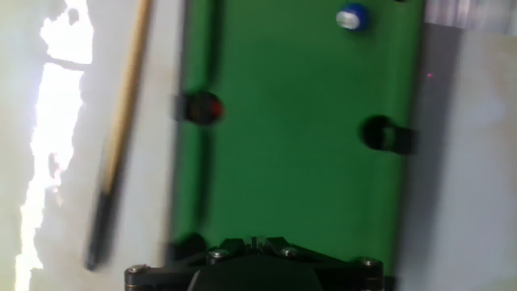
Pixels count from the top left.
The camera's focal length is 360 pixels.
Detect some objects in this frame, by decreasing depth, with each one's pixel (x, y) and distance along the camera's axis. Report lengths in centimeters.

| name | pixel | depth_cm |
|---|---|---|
| wooden cue stick | [102, 232] | 43.2 |
| green mini pool table | [309, 145] | 36.1 |
| blue billiard ball | [353, 17] | 34.5 |

